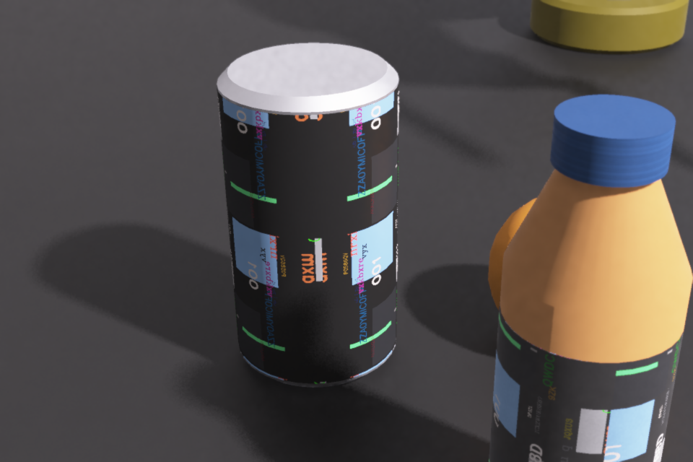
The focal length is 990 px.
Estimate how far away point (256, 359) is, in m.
0.391
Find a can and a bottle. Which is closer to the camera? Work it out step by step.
Can: pixel (312, 209), depth ≈ 34.8 cm
Bottle: pixel (593, 294), depth ≈ 25.0 cm
Comparison: 25.0 < 34.8
Answer: bottle
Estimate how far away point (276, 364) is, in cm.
38.5
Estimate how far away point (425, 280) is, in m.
0.460
